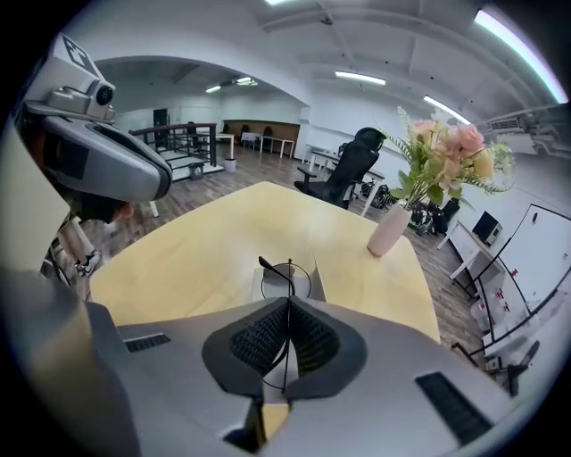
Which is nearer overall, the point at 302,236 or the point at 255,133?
the point at 302,236

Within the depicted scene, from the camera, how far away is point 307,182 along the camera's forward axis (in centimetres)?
127.6

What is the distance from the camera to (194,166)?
1.937 m

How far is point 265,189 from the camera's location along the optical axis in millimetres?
483

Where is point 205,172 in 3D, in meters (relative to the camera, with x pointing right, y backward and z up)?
(-1.616, -2.272, 1.134)

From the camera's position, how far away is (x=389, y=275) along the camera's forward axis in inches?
10.08

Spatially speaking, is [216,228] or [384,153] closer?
[216,228]

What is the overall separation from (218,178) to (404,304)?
9.509 feet

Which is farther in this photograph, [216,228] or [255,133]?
[255,133]

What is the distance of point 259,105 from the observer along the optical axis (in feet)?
13.371

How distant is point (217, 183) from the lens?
2141 mm

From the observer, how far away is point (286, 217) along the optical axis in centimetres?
36.0

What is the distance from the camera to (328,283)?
219mm

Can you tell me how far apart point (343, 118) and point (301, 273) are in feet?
17.183

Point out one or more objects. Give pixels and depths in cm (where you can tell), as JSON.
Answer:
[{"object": "case", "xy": [317, 290], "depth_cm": 18.7}, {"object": "thin black wire glasses", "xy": [287, 270]}]

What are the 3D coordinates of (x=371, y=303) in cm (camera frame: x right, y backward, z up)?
(14.1, -19.6, -12.5)

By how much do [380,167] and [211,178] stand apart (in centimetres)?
469.2

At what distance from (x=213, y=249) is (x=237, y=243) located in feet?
0.153
